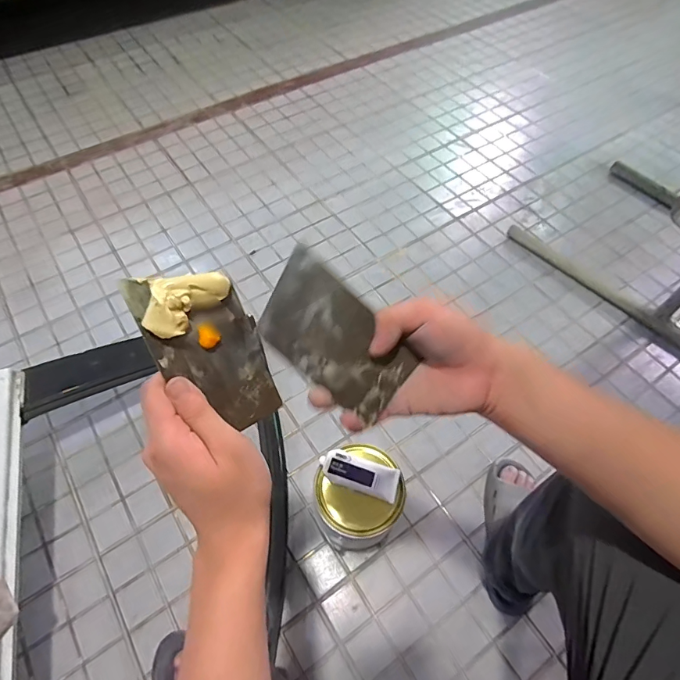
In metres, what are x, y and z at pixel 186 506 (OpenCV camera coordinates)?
(-0.106, 0.115, 0.301)

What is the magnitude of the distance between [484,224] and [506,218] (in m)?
0.085

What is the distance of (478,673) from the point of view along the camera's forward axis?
77.4cm

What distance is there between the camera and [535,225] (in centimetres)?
143.7

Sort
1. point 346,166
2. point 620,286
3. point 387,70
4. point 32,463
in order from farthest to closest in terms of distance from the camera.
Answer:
point 387,70 > point 346,166 > point 620,286 > point 32,463

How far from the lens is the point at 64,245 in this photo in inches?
52.57

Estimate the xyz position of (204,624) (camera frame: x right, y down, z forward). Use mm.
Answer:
(-84, 176, 269)

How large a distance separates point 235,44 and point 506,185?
1.547 metres

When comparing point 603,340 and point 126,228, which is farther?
point 126,228

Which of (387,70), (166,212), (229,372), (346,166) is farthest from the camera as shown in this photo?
(387,70)

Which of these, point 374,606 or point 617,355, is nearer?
point 374,606

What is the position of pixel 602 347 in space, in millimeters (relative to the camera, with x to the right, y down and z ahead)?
(705, 20, 1172)

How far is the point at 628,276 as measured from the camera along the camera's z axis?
52.22 inches

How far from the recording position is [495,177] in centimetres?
159.9

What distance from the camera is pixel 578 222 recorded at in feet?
4.959

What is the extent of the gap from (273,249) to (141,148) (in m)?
0.758

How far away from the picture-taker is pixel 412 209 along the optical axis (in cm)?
144.1

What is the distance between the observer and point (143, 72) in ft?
6.490

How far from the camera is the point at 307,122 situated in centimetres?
175.4

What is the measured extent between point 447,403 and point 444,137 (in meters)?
1.636

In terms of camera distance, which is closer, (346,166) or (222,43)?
(346,166)

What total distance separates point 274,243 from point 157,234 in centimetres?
37.3

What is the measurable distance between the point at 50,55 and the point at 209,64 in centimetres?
78.6
